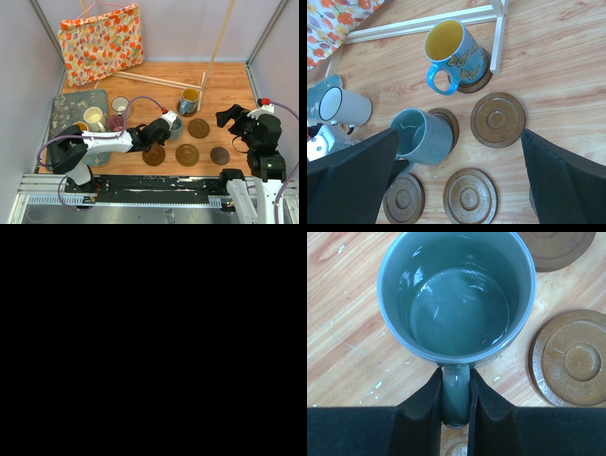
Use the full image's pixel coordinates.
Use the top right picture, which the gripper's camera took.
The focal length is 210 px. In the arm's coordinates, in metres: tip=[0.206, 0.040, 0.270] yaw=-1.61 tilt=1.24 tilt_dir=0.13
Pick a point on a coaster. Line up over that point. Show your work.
Coaster: pixel (476, 83)
Going straight down, the gripper lands at: (527, 160)
Error right in the picture ≈ -0.089 m
Error up in the picture ≈ 0.161 m
Picture right, in the arm's axes = (cos(yaw), sin(yaw)) = (cos(-1.61), sin(-1.61)) = (-0.039, -0.999)
Picture up, in the arm's axes = (-sin(yaw), cos(yaw)) = (0.999, -0.039)
Move = error right * picture right + error up * picture up = -0.089 * (-0.039, -0.999) + 0.161 * (0.999, -0.039) = (0.164, 0.083) m
Goal = tip + move = (0.206, 0.040) + (0.164, 0.083) = (0.370, 0.123) m
Distance to move = sqrt(0.164^2 + 0.083^2) = 0.184 m
Lined up to begin with (within 0.02 m)? 0.184 >= 0.02, so no
